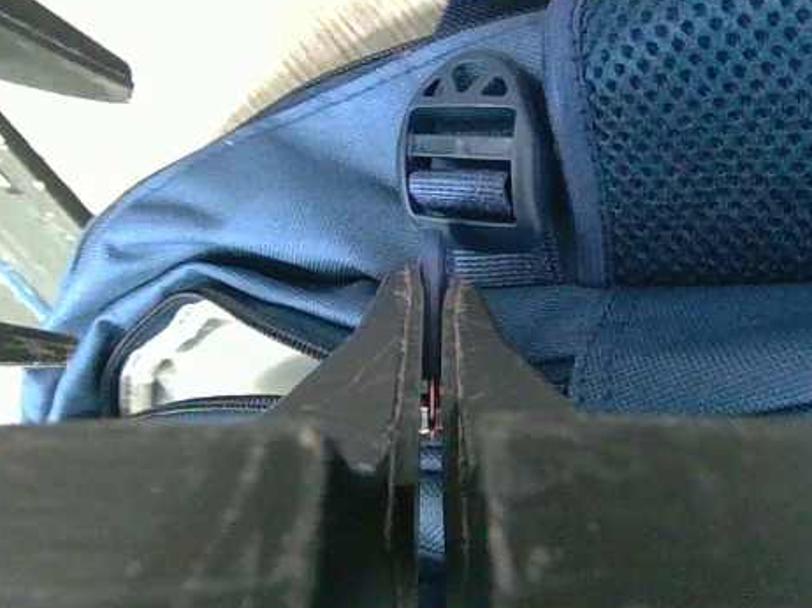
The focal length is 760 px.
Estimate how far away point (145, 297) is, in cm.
20.5
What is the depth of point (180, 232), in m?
0.188
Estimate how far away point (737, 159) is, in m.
0.137
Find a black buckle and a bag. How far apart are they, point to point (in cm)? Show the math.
Black buckle: pixel (475, 157), depth: about 15.2 cm
Bag: pixel (790, 159), depth: about 13.4 cm
Gap across the image: about 5.5 cm
Depth gap = 15.2 - 13.4 = 1.8 cm
Distance = sqrt(gap across the image^2 + depth gap^2) = sqrt(5.5^2 + 1.8^2) = 5.8 cm
